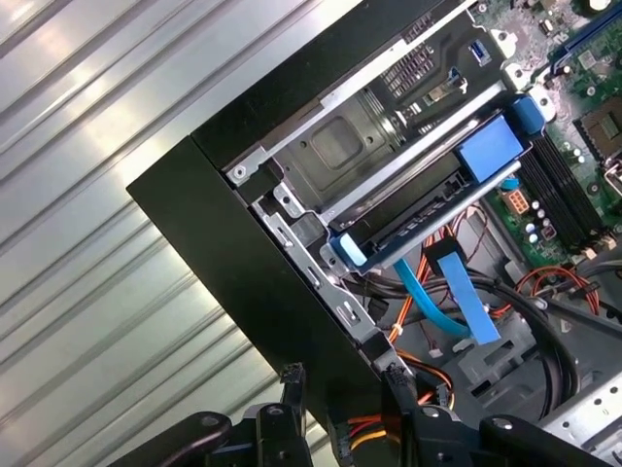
Depth check: is the disk @ (418, 210) in front of point (44, 448) from the camera's point of view?
A. No
B. Yes
Answer: B
Let me know the depth of point (565, 137).
A. 165 mm
B. 327 mm
C. 42 mm
D. 83 mm
Answer: B
So how far away from us is point (15, 242) in this picture?
A. 210 mm
B. 88 mm
C. 325 mm
D. 136 mm
Answer: C
the depth at point (187, 53)?
A. 316 mm
B. 680 mm
Answer: A
Compute the depth of point (575, 263) in camera coordinates.
A. 107 mm
B. 191 mm
C. 342 mm
D. 611 mm
Answer: C
how far away is point (387, 328) from the camera in this shot
A. 336 mm
B. 234 mm
Answer: A
